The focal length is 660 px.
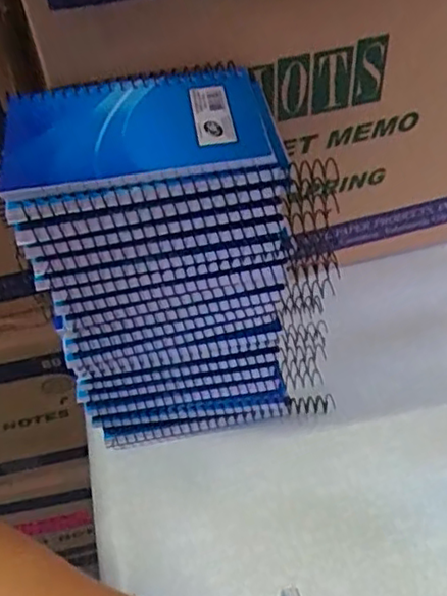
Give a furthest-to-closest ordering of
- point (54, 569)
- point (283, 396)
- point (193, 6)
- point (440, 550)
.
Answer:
point (283, 396)
point (440, 550)
point (193, 6)
point (54, 569)

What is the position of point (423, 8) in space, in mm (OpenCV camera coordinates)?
(114, -166, 381)

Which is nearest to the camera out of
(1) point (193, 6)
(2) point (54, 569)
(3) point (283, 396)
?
(2) point (54, 569)

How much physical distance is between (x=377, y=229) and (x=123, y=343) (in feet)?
0.77

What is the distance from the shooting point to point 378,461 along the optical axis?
1.383ft

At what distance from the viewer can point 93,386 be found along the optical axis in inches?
16.70

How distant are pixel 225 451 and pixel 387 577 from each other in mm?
126

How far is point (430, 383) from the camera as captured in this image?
467 millimetres

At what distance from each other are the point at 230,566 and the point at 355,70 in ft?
1.01

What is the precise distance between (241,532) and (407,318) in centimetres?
20.9

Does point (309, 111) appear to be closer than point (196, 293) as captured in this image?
No

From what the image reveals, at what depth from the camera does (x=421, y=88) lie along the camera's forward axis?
42.7cm

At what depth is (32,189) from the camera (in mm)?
310

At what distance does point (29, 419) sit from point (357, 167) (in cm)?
50.6

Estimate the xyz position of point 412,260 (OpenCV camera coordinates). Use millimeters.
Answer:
(159, -31, 555)

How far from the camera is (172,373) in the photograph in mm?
426

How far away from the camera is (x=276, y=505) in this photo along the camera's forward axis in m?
0.41

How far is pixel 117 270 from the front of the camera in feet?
1.14

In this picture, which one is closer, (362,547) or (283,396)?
(362,547)

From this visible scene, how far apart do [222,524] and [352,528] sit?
0.08 m

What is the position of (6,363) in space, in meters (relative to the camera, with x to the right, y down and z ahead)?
(-0.224, 0.068, 0.680)

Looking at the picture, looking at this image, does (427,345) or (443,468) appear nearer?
(443,468)

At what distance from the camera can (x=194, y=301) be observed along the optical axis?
38.0cm
